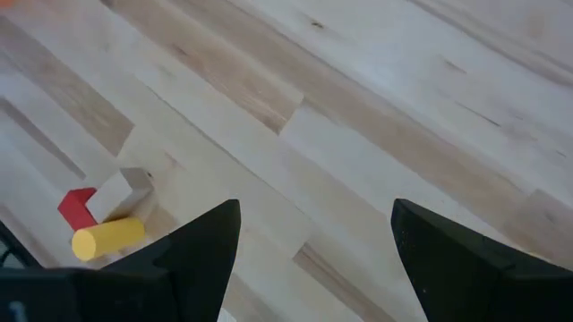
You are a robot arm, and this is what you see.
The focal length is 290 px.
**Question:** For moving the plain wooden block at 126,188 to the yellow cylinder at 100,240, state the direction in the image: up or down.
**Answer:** down

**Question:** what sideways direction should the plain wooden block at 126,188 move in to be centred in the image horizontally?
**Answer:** right

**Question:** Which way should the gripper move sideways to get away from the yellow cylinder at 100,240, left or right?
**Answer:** right

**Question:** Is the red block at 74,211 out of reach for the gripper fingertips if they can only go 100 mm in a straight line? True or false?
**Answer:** true

